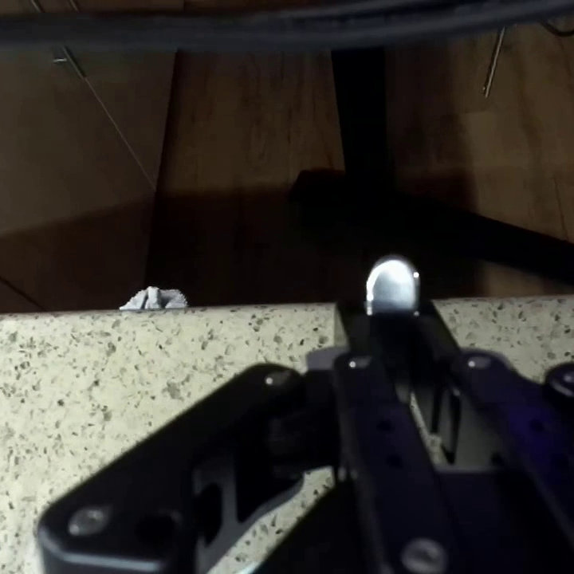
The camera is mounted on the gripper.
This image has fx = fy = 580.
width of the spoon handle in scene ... 0.6 inches.
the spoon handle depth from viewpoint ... 6.3 inches.
